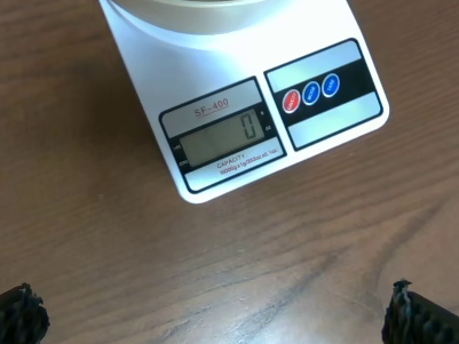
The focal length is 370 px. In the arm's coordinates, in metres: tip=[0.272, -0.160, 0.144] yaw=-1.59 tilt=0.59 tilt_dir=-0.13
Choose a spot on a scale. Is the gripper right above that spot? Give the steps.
Scale: at (261, 94)
Spot straight below the gripper: (198, 262)
Offset right in the image ≈ 0.038 m
Offset up in the image ≈ 0.108 m
Image right, in the arm's axes = (cos(yaw), sin(yaw)) = (cos(-1.59), sin(-1.59)) = (-0.019, -1.000)
Image up, in the arm's axes = (-sin(yaw), cos(yaw)) = (1.000, -0.019)
Move = offset right × image right + offset up × image up = 0.038 × (-0.019, -1.000) + 0.108 × (1.000, -0.019) = (0.107, -0.040) m
Target = tip + move = (0.272, -0.160) + (0.107, -0.040) = (0.379, -0.200) m
Length of the move = √(0.107² + (-0.040)²) = 0.114 m
Lined up (within 0.02 m)? 0.114 ≥ 0.02, so no
